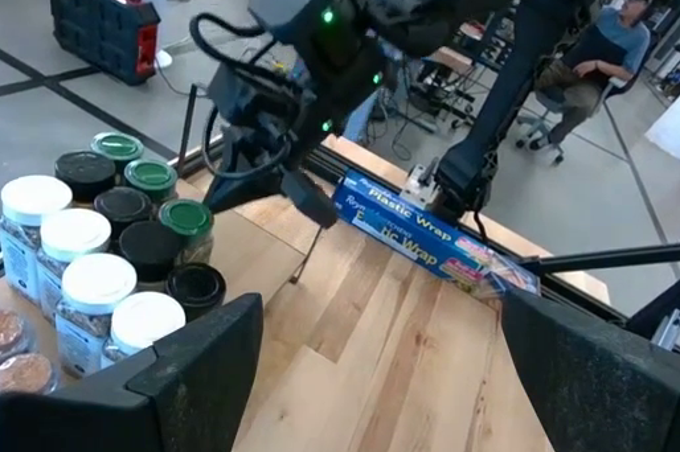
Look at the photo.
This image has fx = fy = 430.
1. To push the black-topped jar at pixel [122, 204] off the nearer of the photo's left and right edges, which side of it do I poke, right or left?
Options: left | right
right
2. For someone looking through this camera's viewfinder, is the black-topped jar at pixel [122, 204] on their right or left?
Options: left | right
left
